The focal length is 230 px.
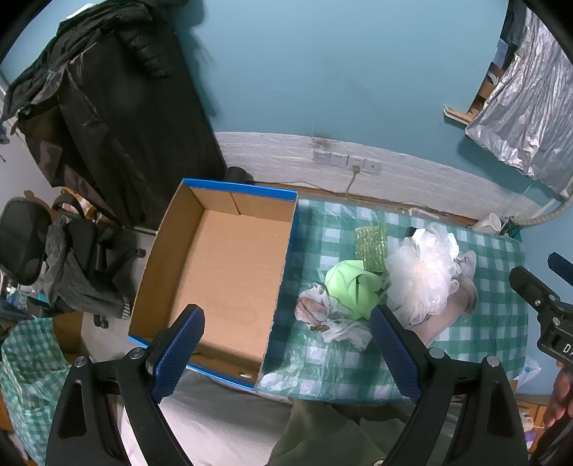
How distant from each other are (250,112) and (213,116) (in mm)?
186

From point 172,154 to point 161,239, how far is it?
21.40 inches

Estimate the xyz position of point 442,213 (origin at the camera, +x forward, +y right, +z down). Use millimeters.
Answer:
(1171, 984, -133)

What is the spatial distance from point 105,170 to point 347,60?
81.9cm

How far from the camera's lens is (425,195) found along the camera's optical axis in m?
1.076

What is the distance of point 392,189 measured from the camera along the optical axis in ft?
3.663

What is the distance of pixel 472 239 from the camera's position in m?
0.453

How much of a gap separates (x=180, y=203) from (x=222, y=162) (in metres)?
0.886

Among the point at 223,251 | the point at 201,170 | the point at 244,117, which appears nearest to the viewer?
the point at 223,251

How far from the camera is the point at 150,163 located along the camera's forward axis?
619mm

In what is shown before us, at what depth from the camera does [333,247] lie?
456 mm

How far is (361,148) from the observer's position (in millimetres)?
919

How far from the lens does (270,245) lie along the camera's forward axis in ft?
1.501

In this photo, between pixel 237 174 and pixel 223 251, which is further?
pixel 237 174

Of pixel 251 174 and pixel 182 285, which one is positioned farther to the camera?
pixel 251 174

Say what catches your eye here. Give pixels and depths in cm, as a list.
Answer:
- cardboard box (217, 268): 44.3 cm

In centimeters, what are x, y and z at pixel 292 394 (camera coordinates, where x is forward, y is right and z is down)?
(36.2, 1.3, 31.8)

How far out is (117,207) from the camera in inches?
26.42
